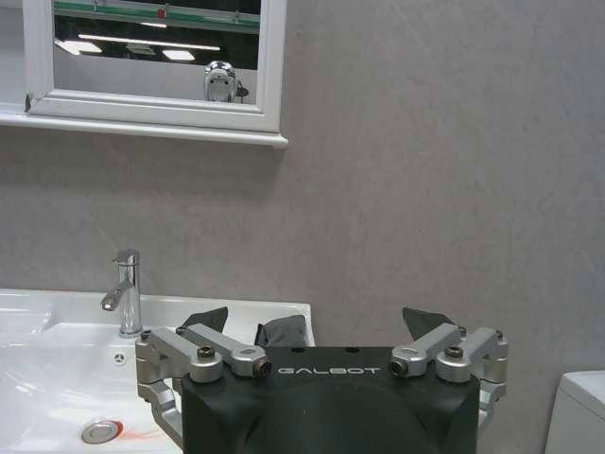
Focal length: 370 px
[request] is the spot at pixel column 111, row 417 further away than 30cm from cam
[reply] Yes.
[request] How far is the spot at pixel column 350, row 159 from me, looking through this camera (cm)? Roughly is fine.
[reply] 85cm.
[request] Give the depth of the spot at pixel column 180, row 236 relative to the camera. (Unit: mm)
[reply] 852mm.
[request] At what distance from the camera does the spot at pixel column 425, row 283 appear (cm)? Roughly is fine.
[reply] 90cm.
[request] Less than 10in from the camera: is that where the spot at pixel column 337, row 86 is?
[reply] No.
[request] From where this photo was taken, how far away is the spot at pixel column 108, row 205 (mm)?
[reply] 830mm.
